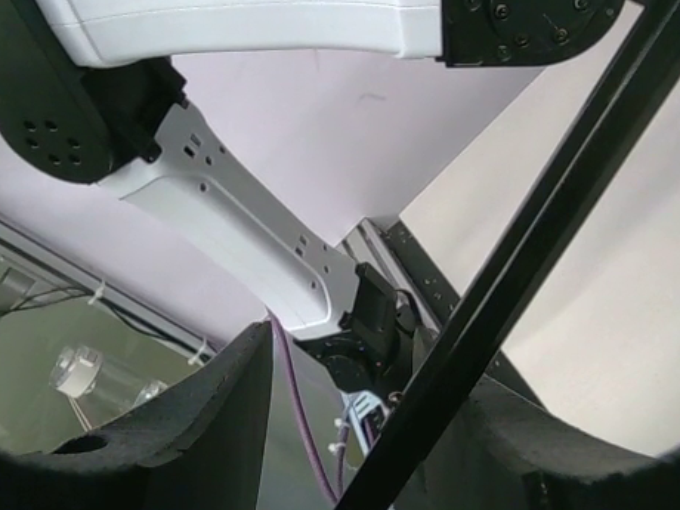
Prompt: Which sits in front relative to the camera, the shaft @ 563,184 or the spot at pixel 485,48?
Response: the shaft @ 563,184

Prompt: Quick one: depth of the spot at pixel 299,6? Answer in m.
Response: 0.247 metres

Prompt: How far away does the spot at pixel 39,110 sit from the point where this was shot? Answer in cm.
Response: 29.8 centimetres

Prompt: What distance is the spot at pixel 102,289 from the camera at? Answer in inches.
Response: 29.4 inches

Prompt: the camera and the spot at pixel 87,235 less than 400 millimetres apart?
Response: no

